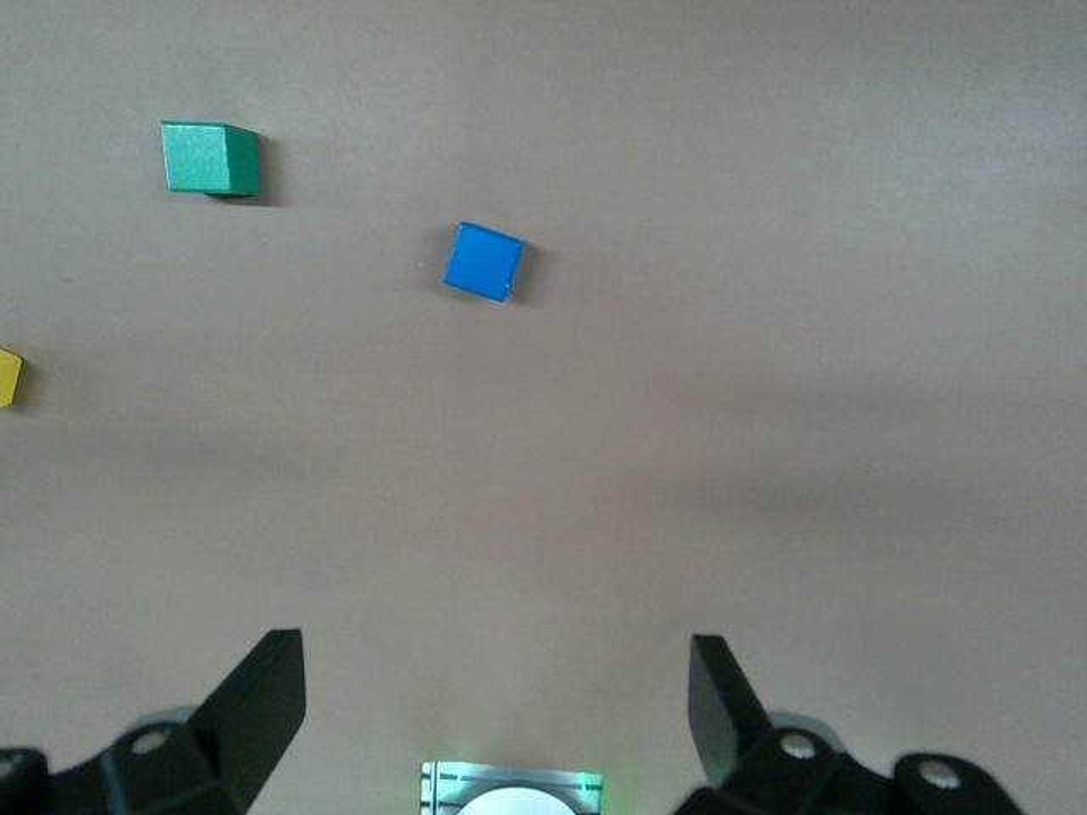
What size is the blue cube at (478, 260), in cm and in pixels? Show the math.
Physical span ≈ 5.0 cm
Opposite edges: (452, 251), (514, 272)
Span in pixels = √((514 − 452)² + (272 − 251)²) = 65 px
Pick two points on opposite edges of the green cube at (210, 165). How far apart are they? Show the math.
Physical span ≈ 5.1 cm
Opposite edges: (210, 123), (210, 194)
Span in pixels = 194 − 123 = 71 px
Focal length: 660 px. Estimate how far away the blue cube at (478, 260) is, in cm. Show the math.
Distance = focal length × physical span ÷ span in pixels = 660 × 5.0 ÷ 65 = 50.8 cm
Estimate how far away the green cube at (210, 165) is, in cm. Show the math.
Distance = focal length × physical span ÷ span in pixels = 660 × 5.1 ÷ 71 = 47.4 cm
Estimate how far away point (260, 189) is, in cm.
53.9
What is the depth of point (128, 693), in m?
0.679
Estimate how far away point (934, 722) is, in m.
0.668
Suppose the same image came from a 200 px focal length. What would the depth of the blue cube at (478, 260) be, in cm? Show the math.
Distance = focal length × physical span ÷ span in pixels = 200 × 5.0 ÷ 65 = 15.4 cm
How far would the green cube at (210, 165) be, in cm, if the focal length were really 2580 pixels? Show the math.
Distance = focal length × physical span ÷ span in pixels = 2580 × 5.1 ÷ 71 = 185.3 cm
